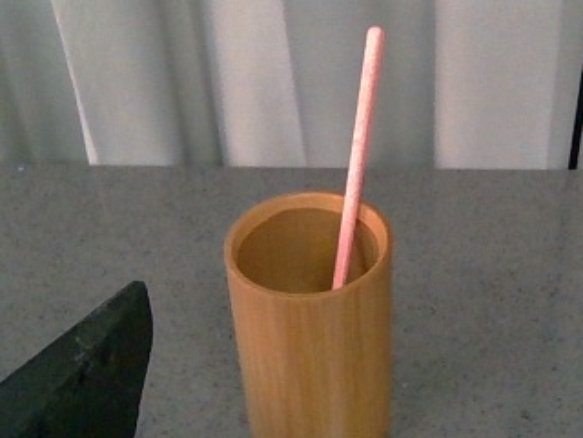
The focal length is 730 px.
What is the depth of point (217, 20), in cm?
59.9
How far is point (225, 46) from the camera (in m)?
0.608
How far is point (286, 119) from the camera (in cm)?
63.2
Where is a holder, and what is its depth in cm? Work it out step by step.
Pixel: (312, 333)
Edges: (235, 333), (390, 333)
Size in the image = 390 − 235 = 155 px
Actual size ≈ 7.5 cm
Depth = focal length × actual size ÷ size in the image = 730 × 7.5 ÷ 155 = 35.3 cm
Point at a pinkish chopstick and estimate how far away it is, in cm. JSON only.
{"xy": [359, 156], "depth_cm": 36.9}
